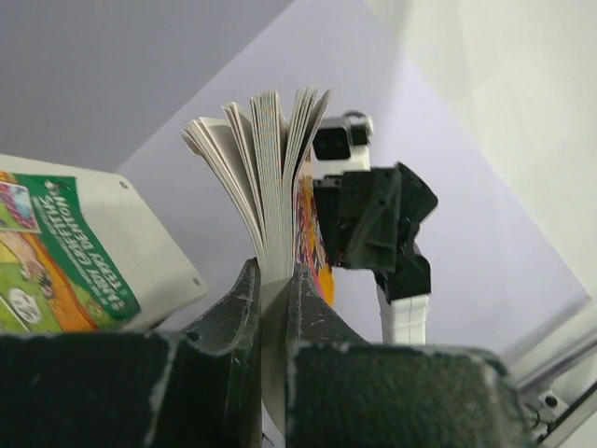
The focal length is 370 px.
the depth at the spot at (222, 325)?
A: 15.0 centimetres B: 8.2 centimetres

B

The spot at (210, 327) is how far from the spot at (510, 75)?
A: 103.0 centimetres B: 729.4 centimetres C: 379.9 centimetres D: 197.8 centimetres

A

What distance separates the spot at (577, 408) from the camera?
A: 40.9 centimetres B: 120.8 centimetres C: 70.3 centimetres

C

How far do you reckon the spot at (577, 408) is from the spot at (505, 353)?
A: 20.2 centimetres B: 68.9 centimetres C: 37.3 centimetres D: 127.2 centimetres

A

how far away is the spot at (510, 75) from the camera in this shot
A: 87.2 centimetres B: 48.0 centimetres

A

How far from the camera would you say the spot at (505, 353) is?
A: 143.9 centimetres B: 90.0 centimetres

B

